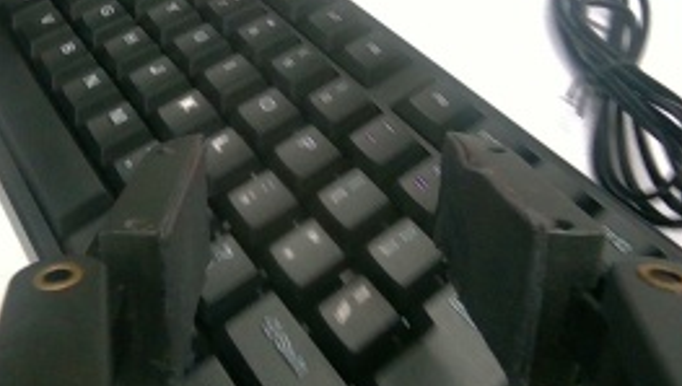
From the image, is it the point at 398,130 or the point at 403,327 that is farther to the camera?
the point at 398,130

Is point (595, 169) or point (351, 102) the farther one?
point (595, 169)

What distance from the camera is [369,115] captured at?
0.538 ft

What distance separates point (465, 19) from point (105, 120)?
5.61 inches

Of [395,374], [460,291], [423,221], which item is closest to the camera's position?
[460,291]

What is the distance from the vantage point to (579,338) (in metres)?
0.08

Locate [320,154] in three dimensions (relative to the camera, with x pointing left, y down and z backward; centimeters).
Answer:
(0.6, -1.1, -15.4)

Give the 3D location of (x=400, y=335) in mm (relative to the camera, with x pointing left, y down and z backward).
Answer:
(-13, 32, -131)

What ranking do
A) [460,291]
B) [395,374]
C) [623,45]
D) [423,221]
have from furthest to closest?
[623,45], [423,221], [395,374], [460,291]

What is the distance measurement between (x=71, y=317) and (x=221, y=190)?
8.9cm

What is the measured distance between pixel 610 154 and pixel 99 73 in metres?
0.16

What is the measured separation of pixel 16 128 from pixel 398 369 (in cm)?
12.6

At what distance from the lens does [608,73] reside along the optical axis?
0.19m

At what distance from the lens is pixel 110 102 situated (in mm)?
162

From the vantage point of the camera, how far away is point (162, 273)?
0.07 m

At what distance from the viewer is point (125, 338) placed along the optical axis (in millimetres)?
72

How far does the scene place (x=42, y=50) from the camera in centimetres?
17.3

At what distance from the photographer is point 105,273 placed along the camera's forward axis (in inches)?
2.63

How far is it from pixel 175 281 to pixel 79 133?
10.8 centimetres

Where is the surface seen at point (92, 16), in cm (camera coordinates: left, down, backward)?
(8.6, -6.1, -18.2)

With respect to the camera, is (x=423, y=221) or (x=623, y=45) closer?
(x=423, y=221)

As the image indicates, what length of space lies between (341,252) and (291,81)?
0.190 ft

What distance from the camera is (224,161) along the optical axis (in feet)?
0.49
